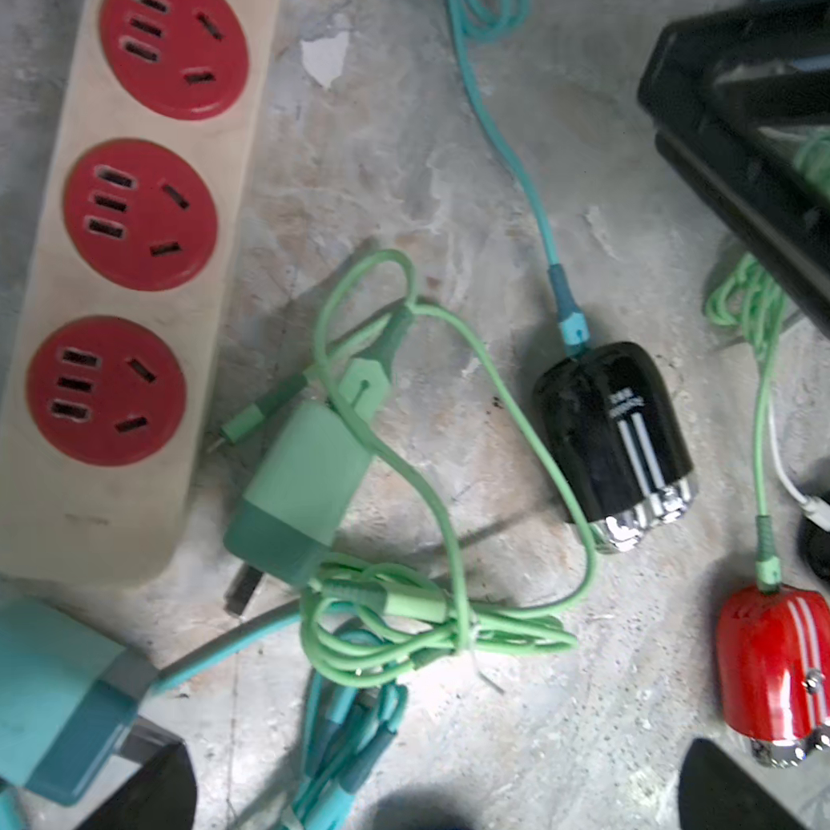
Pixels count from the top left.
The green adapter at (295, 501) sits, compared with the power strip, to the right in the photo.
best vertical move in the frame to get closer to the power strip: up
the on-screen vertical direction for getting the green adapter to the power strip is up
